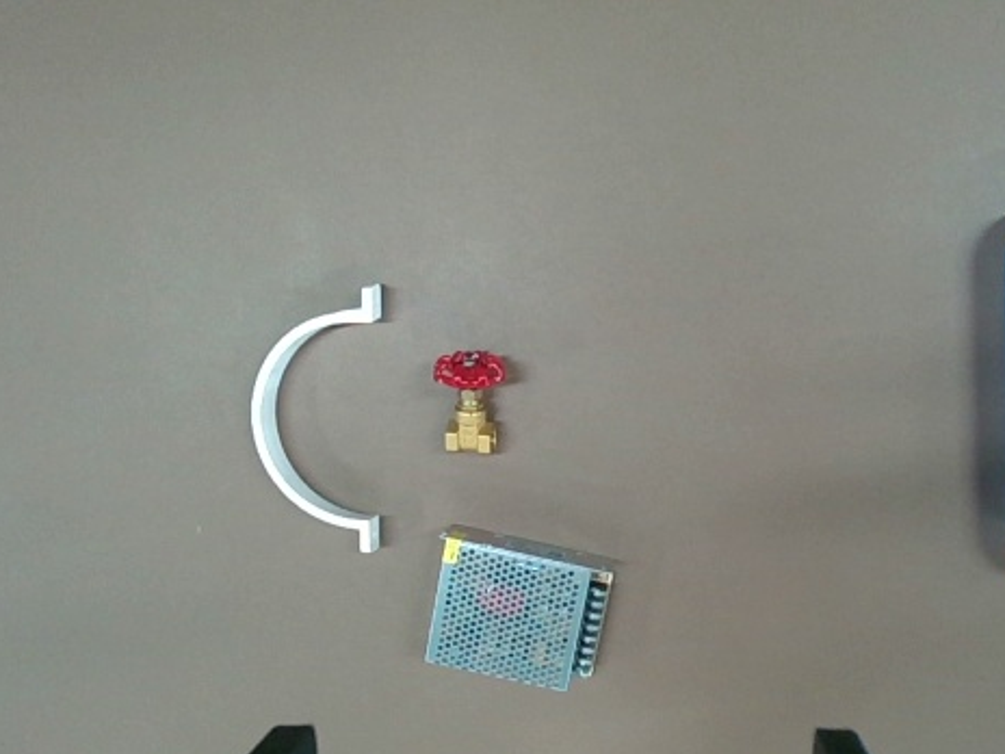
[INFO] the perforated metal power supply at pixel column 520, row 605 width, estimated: 125 millimetres
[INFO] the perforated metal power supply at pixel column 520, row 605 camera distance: 626 millimetres
